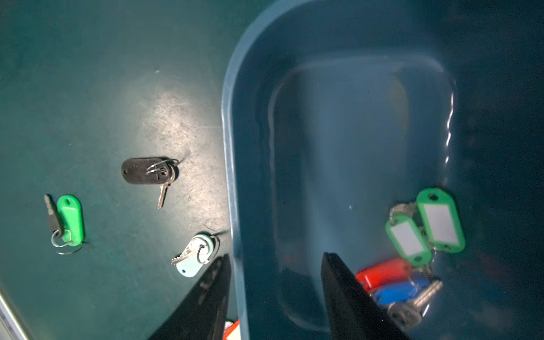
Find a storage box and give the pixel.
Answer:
[228,153]

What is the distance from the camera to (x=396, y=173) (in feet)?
0.488

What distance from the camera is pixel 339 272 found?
0.080m

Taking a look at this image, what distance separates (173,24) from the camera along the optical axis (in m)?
0.150

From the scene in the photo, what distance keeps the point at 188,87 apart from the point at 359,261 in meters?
0.200

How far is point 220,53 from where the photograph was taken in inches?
5.91

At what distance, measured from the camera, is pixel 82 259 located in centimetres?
19.7

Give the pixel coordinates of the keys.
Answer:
(382, 272)

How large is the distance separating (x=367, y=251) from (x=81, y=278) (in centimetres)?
28.8

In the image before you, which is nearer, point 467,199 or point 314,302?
point 467,199

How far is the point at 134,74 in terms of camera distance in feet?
0.523

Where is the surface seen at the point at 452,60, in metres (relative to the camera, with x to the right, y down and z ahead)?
(0.122, -0.065, 0.127)

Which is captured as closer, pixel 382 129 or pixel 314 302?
pixel 382 129

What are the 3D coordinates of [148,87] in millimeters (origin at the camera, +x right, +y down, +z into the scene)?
(-103, -61, 160)

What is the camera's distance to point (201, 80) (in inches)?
6.10

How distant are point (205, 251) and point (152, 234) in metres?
0.054

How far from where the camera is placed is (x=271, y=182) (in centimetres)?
15.9

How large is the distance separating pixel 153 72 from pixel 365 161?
185mm
